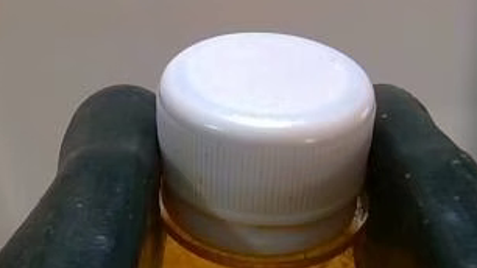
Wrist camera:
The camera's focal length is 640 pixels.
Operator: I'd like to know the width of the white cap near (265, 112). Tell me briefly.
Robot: The white cap near (265, 112) measures 2.6 cm across.
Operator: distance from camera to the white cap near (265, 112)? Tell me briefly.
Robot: From the lens, the white cap near (265, 112) is about 7.4 cm away.
